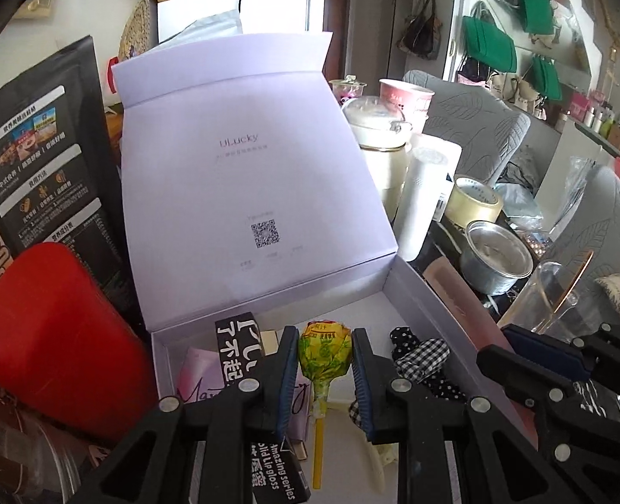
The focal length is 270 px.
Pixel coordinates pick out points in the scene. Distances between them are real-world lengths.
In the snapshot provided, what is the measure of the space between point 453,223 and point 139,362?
1.402ft

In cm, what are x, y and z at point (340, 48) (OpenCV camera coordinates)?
(37.1, -279.9, 282.3)

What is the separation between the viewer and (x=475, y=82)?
4.014ft

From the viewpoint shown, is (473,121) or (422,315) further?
(473,121)

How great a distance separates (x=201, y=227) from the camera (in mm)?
192

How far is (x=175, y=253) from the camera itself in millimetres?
183

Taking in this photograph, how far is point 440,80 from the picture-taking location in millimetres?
578

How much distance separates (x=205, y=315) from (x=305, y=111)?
0.208 meters

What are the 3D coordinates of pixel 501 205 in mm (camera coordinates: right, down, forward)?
(302, -79, 337)

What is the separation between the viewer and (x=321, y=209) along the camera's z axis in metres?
0.219

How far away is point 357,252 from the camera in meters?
0.220

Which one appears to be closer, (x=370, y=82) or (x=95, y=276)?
(x=95, y=276)

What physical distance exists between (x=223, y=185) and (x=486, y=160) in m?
0.521

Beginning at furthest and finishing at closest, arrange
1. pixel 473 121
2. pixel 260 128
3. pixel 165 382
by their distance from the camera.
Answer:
1. pixel 473 121
2. pixel 260 128
3. pixel 165 382

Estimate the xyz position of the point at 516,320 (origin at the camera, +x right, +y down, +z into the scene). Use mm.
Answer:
(169, 54, 163)

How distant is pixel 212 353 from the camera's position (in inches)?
6.31

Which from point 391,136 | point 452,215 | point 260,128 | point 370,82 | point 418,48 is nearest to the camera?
point 260,128

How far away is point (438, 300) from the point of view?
195mm

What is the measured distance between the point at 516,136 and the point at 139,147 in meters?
0.589

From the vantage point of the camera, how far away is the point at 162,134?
20.0 centimetres

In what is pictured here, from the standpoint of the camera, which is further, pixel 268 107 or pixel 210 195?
pixel 268 107

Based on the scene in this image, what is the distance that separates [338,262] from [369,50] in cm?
328.1

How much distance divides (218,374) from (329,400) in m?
0.087
